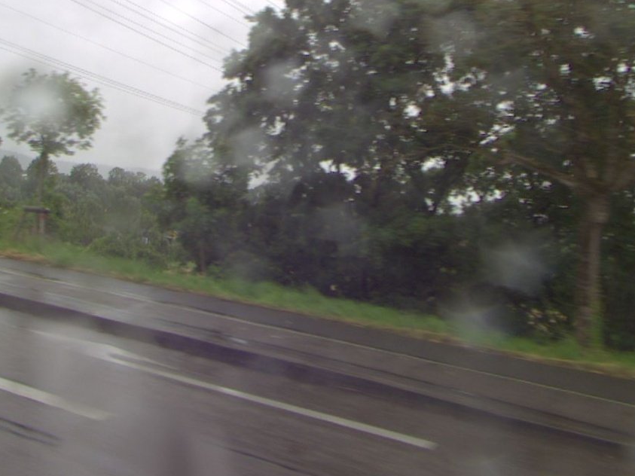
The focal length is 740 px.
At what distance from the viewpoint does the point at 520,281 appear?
1560cm

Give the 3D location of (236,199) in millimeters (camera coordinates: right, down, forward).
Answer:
(-1897, -874, 17175)

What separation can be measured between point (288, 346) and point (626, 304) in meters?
10.1

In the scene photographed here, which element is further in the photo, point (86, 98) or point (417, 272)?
point (417, 272)

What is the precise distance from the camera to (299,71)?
1657 centimetres

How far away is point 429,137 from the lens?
15448mm

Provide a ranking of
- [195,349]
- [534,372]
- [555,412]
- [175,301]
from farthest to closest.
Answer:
[175,301]
[534,372]
[195,349]
[555,412]

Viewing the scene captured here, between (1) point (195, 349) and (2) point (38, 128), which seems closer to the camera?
(1) point (195, 349)

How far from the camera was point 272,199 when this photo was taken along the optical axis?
2244 centimetres

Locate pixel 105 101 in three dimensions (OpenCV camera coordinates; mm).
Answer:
(-4352, -2700, 14748)

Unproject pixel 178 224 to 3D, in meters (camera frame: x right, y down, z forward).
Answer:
(-3.10, -0.29, 16.22)

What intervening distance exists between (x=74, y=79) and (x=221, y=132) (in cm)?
453

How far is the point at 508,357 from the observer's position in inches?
402

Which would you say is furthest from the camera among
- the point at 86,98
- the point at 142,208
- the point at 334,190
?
the point at 334,190

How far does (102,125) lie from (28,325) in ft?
24.7

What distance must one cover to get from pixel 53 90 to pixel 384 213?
796 centimetres

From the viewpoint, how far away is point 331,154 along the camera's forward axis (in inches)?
610

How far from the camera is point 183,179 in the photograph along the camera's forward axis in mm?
16906

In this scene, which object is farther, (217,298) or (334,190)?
(334,190)

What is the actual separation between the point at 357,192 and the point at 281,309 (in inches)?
368

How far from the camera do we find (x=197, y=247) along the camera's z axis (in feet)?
58.2

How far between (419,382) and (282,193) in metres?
11.9

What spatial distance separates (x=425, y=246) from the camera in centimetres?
1434
